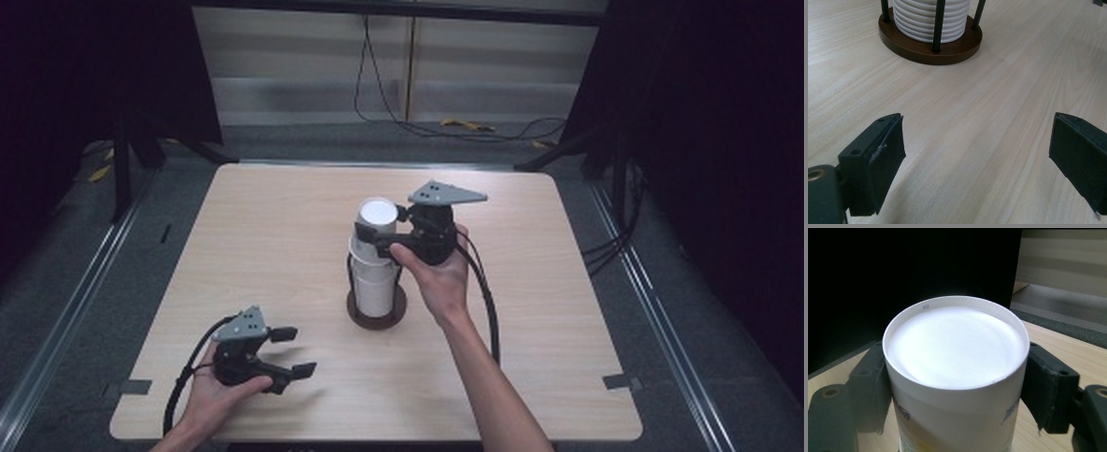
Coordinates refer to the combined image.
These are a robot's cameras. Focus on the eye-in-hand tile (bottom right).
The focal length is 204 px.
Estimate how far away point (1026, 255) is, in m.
1.58
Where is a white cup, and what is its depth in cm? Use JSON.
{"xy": [955, 344], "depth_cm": 8.0}
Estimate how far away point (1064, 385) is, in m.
0.07
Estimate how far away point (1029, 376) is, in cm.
8.4
